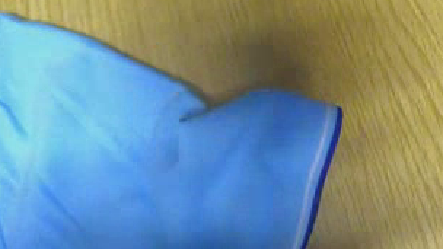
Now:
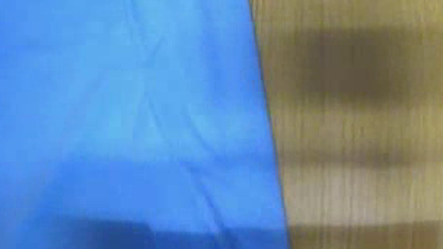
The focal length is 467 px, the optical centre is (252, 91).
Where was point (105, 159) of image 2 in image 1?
out of view
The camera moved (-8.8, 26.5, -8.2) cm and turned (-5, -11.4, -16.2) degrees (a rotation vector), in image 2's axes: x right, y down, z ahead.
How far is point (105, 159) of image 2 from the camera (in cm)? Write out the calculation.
In image 1: out of view, so can't triangulate
Depth by eye ≈ 18.3 cm
